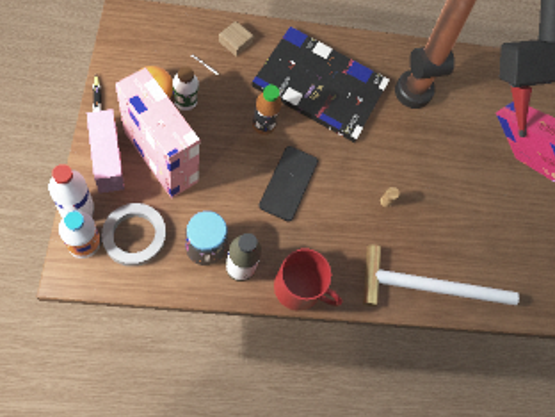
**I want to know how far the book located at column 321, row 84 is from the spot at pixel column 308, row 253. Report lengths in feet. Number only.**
1.3

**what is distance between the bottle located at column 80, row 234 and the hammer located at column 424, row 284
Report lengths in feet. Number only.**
2.0

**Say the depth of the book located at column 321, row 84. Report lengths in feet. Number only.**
4.5

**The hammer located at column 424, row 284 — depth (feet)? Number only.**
4.1

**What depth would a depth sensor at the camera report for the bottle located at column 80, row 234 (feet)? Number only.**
3.6

